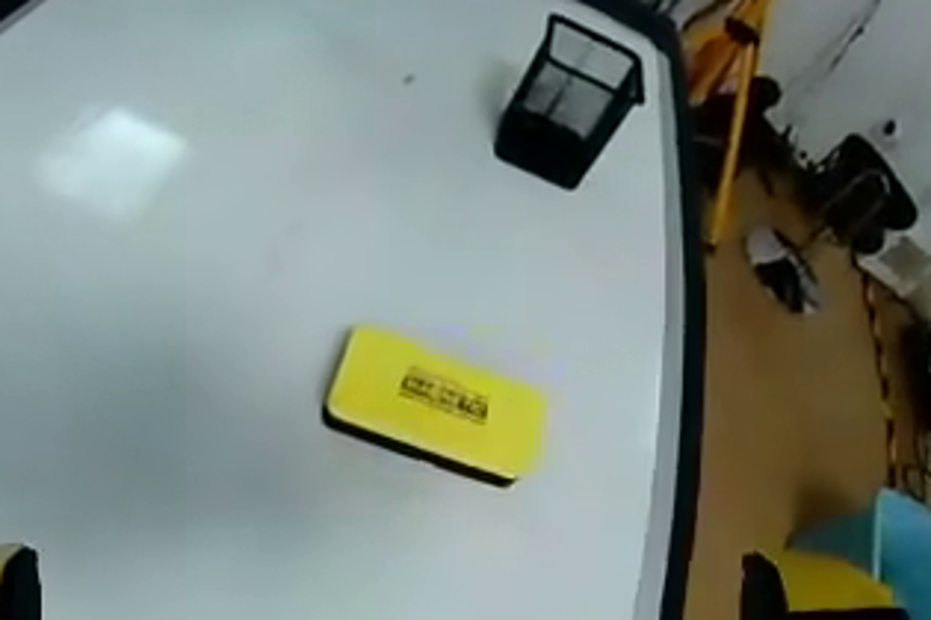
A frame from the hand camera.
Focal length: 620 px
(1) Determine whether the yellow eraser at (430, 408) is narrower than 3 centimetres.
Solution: no
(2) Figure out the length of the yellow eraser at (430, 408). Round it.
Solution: 11 centimetres
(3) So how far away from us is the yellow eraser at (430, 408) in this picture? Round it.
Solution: 30 centimetres
